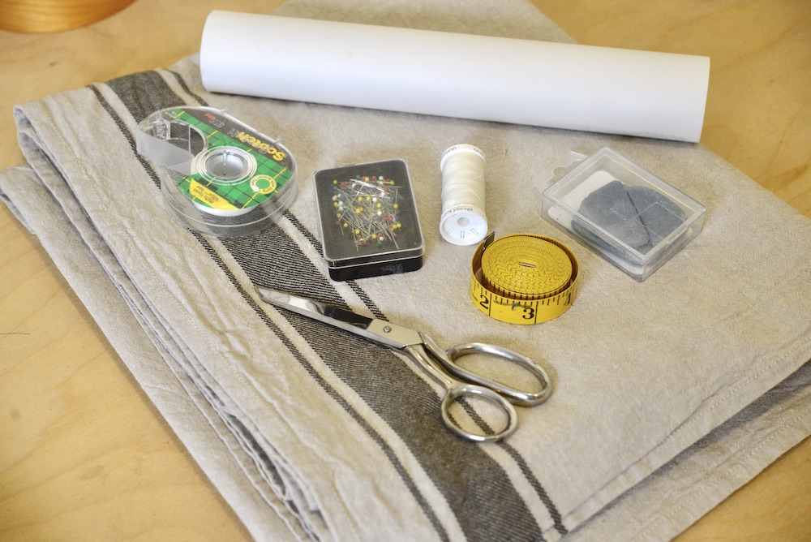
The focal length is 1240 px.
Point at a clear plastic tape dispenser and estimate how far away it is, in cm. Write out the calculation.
Position in the image: (217, 169)
Endpoints: (139, 124), (284, 210)
Size in pixels = √((284 − 139)² + (210 − 124)²) = 169 px
True size ≈ 10.4 cm
Distance from the camera = focal length × true size / size in pixels = 1240 × 10.4 / 169 = 76.3 cm
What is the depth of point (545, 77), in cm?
79.8
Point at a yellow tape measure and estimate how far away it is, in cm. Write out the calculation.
Position in the image: (523, 278)
Endpoints: (471, 277), (577, 280)
Size in pixels = √((577 − 471)² + (280 − 277)²) = 106 px
True size ≈ 6.0 cm
Distance from the camera = focal length × true size / size in pixels = 1240 × 6.0 / 106 = 70.2 cm
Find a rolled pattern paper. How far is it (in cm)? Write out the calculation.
Position in the image: (456, 75)
Endpoints: (200, 51), (703, 100)
Size in pixels = √((703 − 200)² + (100 − 51)²) = 505 px
True size ≈ 33.0 cm
Distance from the camera = focal length × true size / size in pixels = 1240 × 33.0 / 505 = 81.0 cm
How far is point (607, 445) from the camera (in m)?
0.660
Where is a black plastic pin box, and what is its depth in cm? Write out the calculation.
Position in the image: (369, 221)
Endpoints: (354, 164), (382, 274)
Size in pixels = √((382 − 354)² + (274 − 164)²) = 114 px
True size ≈ 6.7 cm
Distance from the camera = focal length × true size / size in pixels = 1240 × 6.7 / 114 = 72.9 cm
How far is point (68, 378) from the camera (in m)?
0.724
